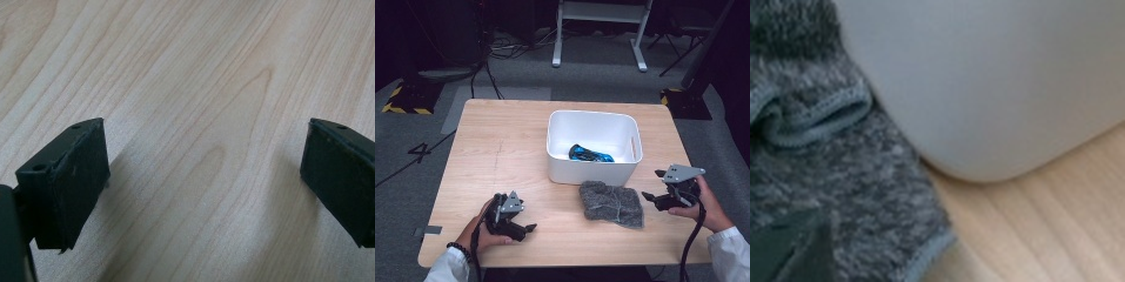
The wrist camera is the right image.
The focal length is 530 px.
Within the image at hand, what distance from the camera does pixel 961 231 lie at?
20.1cm

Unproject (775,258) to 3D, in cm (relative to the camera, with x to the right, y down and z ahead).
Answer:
(-2.3, 1.7, 7.7)

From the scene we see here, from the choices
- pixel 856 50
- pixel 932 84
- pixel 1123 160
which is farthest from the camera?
pixel 1123 160

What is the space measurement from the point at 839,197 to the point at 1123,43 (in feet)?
0.327

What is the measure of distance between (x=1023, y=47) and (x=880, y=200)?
0.067m

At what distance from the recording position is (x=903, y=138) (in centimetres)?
19.1

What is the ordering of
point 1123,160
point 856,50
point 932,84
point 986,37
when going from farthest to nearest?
1. point 1123,160
2. point 856,50
3. point 932,84
4. point 986,37

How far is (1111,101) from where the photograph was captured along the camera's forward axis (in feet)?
0.644

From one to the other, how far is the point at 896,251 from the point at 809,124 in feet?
0.182

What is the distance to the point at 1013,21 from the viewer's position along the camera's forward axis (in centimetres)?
13.5

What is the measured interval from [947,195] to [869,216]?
4.7 centimetres

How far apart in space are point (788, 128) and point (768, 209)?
1.12 inches

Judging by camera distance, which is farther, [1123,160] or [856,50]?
[1123,160]

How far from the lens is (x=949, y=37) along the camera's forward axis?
149 mm

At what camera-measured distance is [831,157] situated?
0.184 metres

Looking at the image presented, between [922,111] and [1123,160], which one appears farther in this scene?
[1123,160]

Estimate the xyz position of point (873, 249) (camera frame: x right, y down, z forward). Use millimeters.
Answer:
(-19, 33, 160)

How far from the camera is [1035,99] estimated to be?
160mm

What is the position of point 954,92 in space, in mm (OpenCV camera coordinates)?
(6, -14, 163)

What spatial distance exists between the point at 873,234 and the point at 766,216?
0.035 metres

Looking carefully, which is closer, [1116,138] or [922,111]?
[922,111]

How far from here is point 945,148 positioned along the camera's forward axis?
186 mm

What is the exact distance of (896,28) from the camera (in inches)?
6.52
